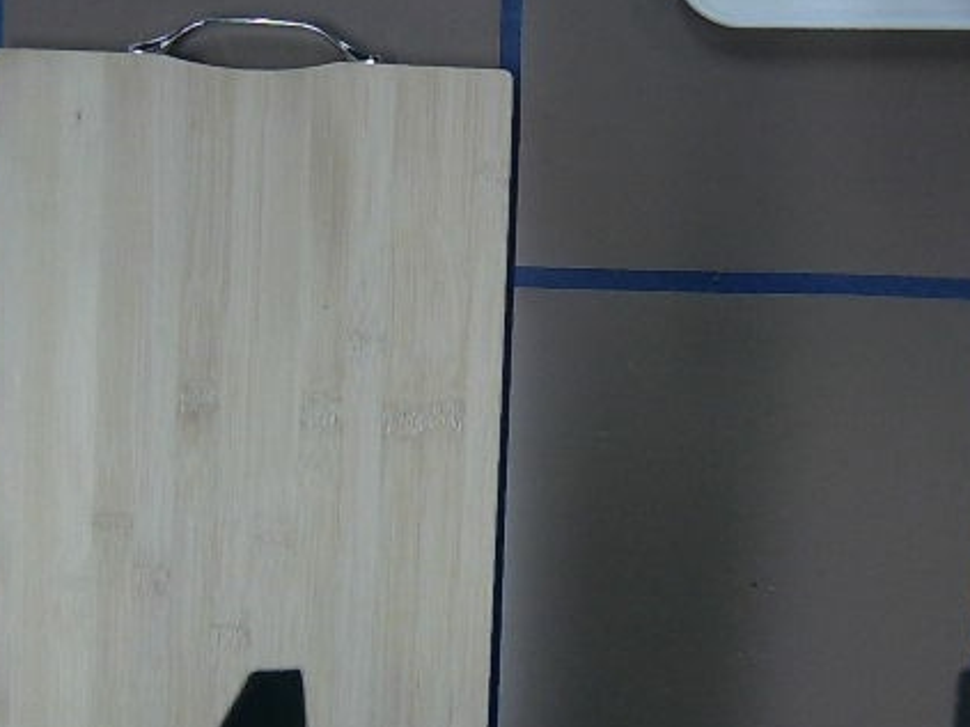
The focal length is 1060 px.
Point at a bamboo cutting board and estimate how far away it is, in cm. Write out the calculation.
Location: (246, 269)
Edges: (229, 700), (251, 72)
Size in the image = sqrt((251 - 229)**2 + (700 - 72)**2) = 628 px
Real size ~ 29.6 cm
Distance = focal length * real size / size in the image = 1060 * 29.6 / 628 = 50.0 cm
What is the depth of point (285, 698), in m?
0.139
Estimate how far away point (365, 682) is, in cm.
50.8
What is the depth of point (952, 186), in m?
0.501
